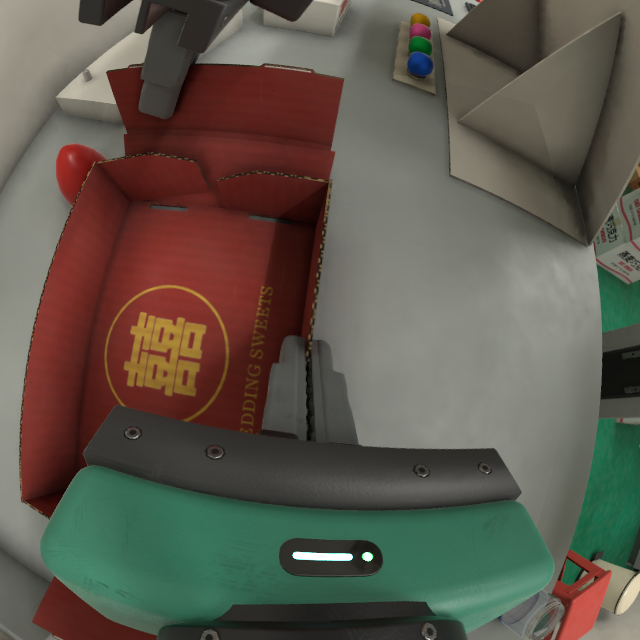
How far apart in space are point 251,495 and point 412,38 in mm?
437

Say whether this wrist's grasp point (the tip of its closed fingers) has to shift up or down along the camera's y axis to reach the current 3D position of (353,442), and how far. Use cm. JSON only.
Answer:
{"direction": "down", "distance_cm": 2.1}

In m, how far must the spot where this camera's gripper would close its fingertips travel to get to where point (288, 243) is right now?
0.08

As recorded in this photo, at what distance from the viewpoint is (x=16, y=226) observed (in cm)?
18.0

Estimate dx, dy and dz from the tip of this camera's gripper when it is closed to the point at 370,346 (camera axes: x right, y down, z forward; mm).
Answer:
(40, -1, 38)

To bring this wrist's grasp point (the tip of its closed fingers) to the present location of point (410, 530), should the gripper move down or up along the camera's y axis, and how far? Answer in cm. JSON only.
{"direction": "down", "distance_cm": 2.5}

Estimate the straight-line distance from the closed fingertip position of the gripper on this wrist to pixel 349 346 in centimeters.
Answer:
4.5

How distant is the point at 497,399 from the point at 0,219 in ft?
1.51

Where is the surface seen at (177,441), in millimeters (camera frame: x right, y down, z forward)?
(-33, 28, 65)

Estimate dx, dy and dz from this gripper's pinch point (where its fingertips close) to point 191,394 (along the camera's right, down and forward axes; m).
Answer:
(-0.069, 0.027, 0.013)

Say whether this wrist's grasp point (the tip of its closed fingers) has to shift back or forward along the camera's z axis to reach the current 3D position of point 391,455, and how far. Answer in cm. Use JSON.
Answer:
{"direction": "back", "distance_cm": 8.8}

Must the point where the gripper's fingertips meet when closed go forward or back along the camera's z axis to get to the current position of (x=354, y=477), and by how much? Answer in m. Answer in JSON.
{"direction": "back", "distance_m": 0.097}

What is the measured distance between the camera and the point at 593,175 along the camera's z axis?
22.3cm

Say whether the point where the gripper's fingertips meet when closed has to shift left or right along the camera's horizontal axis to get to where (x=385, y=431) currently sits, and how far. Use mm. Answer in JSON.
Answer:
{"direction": "right", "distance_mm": 50}

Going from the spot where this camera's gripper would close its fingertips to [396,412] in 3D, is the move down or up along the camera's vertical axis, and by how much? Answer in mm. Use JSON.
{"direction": "down", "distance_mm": 42}

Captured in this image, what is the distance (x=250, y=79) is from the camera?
126 millimetres

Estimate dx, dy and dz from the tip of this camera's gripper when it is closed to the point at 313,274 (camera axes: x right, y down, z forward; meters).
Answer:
(0.005, -0.042, 0.005)

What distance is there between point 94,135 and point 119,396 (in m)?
0.24

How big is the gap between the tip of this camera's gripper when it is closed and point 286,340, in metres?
0.02

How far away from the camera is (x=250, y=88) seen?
13.2 cm
